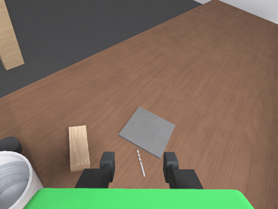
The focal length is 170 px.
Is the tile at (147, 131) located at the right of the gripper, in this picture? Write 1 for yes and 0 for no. 1
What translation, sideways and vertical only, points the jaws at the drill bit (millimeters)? Right by 4 mm, down by 133 mm.
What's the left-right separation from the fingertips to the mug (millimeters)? Left by 207 mm.
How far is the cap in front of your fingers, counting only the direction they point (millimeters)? 168 mm.
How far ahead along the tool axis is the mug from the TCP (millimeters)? 128 mm.
